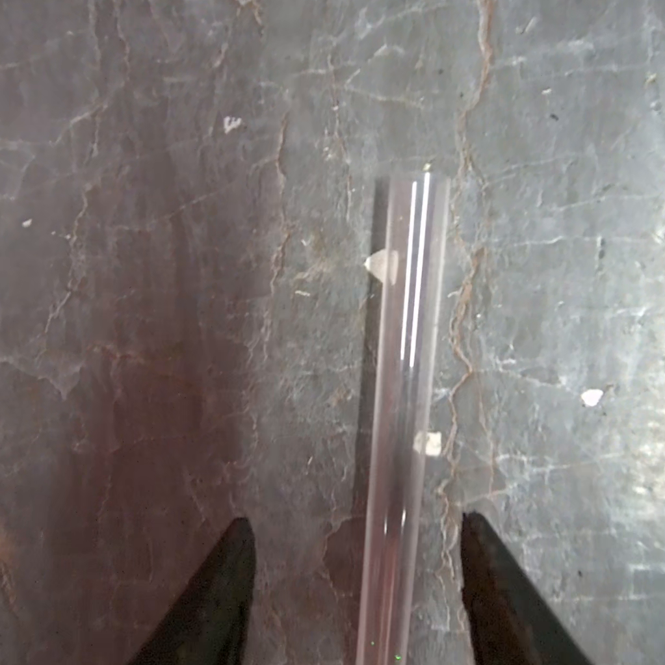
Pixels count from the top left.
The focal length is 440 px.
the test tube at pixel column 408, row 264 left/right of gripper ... Right.
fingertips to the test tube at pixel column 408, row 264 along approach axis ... 2.0 inches.
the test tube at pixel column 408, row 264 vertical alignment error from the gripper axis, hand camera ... Up 1.5 inches.
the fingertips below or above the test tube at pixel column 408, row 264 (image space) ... Below.
